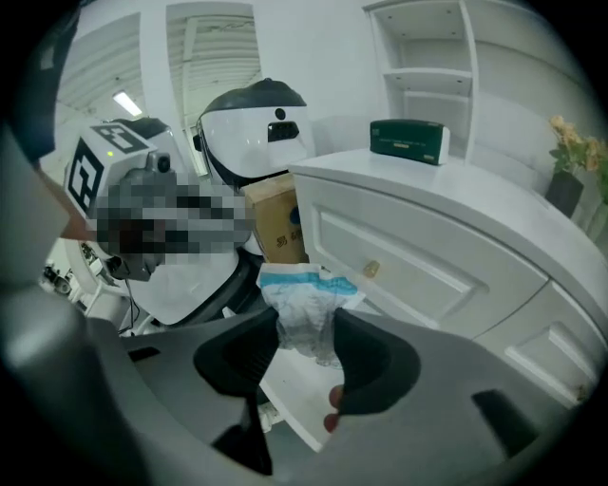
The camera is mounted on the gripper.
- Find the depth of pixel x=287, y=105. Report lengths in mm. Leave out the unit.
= 504
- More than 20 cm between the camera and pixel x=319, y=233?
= yes
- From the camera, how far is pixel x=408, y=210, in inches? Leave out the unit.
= 5.2
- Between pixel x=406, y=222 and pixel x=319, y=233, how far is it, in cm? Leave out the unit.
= 18.1
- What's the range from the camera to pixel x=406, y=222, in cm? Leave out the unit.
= 14.2
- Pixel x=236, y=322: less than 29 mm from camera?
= no
